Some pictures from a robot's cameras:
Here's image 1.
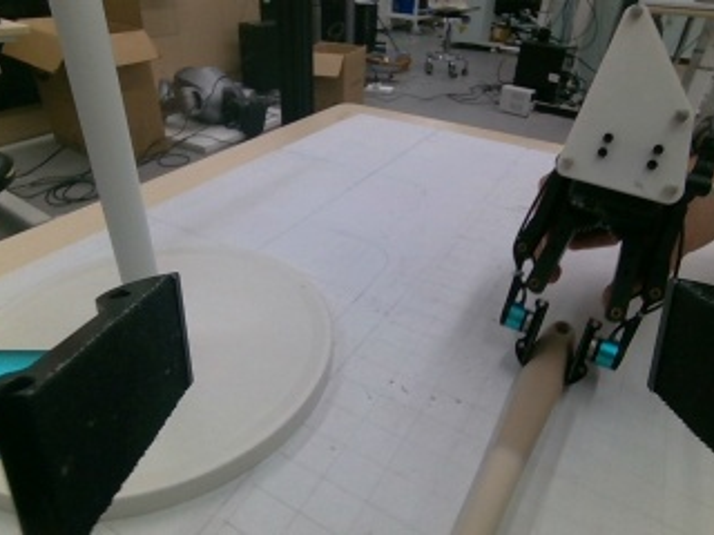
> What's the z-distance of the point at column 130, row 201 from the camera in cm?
23.8 cm
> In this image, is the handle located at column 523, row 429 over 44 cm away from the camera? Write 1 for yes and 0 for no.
0
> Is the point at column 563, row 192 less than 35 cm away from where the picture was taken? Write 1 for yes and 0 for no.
1
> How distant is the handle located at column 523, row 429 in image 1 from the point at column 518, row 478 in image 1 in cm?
2.5 cm
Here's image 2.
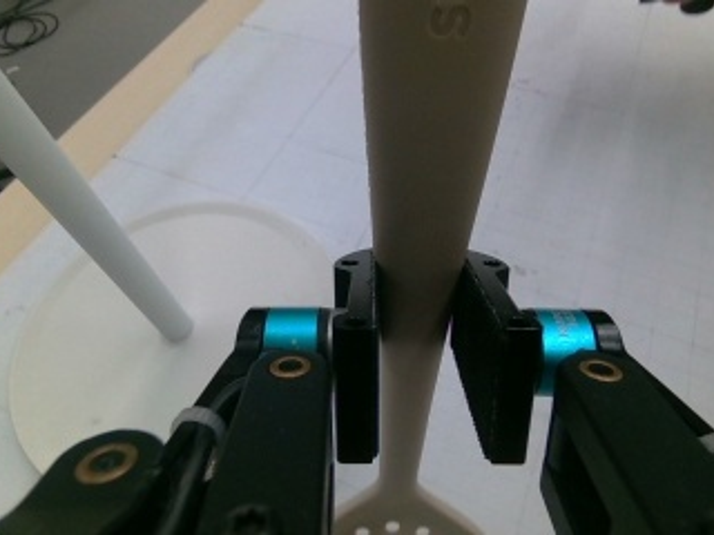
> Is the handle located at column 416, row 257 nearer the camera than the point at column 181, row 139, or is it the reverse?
the handle located at column 416, row 257
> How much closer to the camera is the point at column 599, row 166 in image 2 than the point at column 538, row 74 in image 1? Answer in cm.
262.3 cm
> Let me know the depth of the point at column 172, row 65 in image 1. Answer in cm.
266.6 cm
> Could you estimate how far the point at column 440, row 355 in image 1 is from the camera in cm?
29.9 cm
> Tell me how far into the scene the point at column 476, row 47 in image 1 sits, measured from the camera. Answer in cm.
421.4 cm
